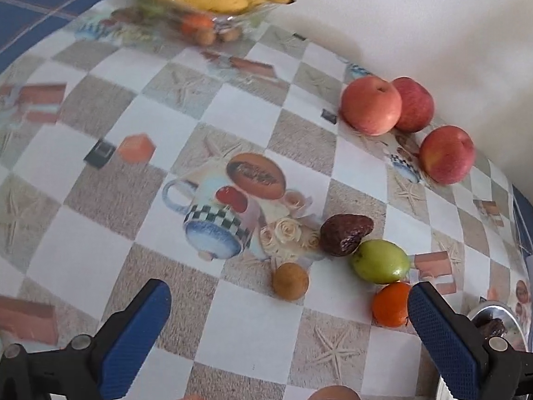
**Question:** If you removed whichever of the orange @ <391, 301> or the small brown fruit @ <291, 278> is further left in the image, which would remain?
A: the small brown fruit B: the orange
**Answer:** B: the orange

**Question:** For the quickest grab of the orange @ <391, 301>, should the gripper parked at the right or left edge of the picture be used?
A: left B: right
**Answer:** B: right

**Question:** To find the green fruit @ <378, 261> in a copy of this photo flipped top-to-bottom, should you look on the right or left?
A: right B: left
**Answer:** A: right

**Question:** Sweeping a sheet leftward across the whole view, which ends up covered first: the green fruit @ <378, 261> or the small brown fruit @ <291, 278>?
A: the green fruit B: the small brown fruit
**Answer:** A: the green fruit

**Question:** If the photo is rotated 90 degrees clockwise, which ends up farther right: the orange @ <391, 301> or the dark wrinkled fruit @ <342, 232>?
A: the dark wrinkled fruit B: the orange
**Answer:** A: the dark wrinkled fruit

